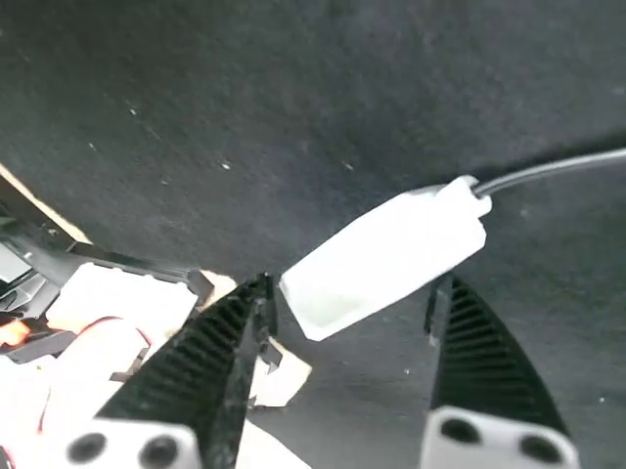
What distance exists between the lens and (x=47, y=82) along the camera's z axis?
12.7cm

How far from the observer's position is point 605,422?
173 mm

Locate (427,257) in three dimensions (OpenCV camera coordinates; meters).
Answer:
(0.031, 0.007, 0.116)

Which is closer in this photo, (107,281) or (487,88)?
(487,88)

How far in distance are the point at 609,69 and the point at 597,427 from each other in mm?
156

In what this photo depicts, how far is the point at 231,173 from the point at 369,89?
0.164 feet

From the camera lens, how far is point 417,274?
11.7 cm

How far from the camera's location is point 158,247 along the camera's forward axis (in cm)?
17.5

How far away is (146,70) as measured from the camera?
11.4 cm

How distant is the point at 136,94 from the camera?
120 millimetres

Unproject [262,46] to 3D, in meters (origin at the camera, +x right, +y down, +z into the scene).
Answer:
(-0.010, -0.041, 0.100)

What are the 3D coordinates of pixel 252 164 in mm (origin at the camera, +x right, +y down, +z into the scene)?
(-15, -18, 126)

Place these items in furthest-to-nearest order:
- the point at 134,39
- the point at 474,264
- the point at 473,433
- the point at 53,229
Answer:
the point at 53,229 → the point at 474,264 → the point at 134,39 → the point at 473,433

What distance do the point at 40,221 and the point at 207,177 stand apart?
0.095 meters

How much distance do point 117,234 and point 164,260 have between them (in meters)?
0.021

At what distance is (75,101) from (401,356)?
147mm

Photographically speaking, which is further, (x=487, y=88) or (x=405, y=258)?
(x=405, y=258)

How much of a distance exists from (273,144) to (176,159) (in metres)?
0.034

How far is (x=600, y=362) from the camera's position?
0.148 metres

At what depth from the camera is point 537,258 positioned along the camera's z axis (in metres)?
0.124

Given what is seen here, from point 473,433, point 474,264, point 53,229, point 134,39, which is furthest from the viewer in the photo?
point 53,229

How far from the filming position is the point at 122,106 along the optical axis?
0.125 meters

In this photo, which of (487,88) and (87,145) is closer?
(487,88)
